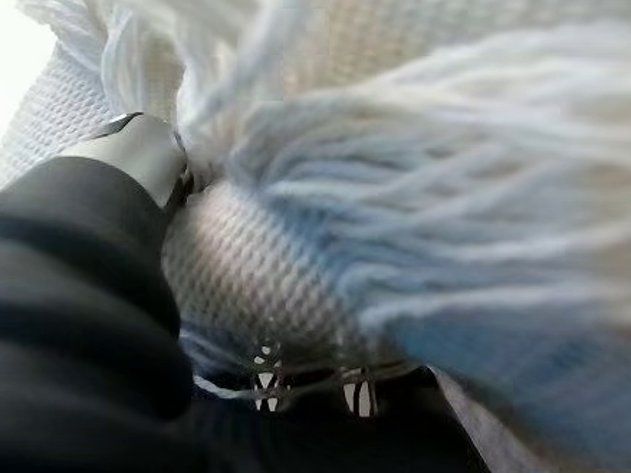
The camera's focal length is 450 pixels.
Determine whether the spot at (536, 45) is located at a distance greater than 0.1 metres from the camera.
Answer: no
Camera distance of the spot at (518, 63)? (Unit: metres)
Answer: about 0.064 metres
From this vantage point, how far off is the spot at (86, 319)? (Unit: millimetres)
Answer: about 45 millimetres
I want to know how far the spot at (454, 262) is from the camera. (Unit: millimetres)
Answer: about 69 millimetres
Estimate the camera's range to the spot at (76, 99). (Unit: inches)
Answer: about 4.1 inches
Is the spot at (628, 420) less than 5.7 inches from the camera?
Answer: yes
